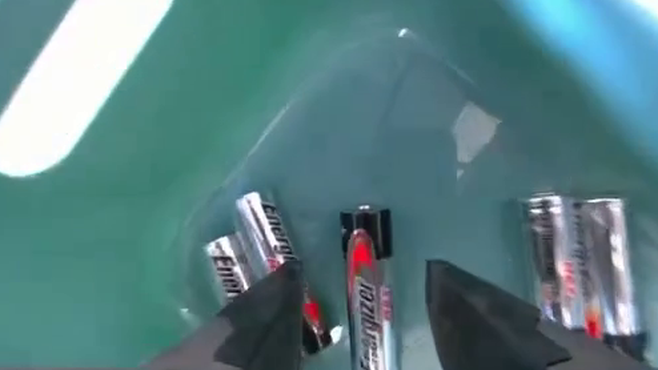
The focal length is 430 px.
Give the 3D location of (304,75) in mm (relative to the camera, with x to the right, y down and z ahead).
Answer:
(-7, -33, 133)

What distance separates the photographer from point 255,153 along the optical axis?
13.5cm

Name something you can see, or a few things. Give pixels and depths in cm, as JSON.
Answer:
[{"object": "battery", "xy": [368, 294], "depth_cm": 11.8}]

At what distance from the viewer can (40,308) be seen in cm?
15.3

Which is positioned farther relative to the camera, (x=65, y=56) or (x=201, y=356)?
(x=65, y=56)

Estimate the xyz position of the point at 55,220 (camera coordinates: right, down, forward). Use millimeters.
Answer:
(-96, 12, 150)

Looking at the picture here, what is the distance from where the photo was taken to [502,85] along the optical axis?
12.3 cm

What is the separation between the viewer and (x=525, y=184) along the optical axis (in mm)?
123

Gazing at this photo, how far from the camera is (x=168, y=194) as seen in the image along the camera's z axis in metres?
0.141

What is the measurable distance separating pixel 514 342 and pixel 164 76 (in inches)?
4.92

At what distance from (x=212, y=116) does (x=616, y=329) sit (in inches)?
5.20

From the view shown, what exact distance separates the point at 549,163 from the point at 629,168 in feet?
0.071

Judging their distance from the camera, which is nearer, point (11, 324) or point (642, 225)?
point (642, 225)

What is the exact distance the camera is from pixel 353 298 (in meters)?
0.120

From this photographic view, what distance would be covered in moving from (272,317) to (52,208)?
0.384 feet

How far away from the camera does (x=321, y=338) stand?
0.127 metres

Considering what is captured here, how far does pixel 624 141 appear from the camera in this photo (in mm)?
118

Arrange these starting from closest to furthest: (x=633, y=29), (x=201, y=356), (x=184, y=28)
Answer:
(x=201, y=356) < (x=633, y=29) < (x=184, y=28)
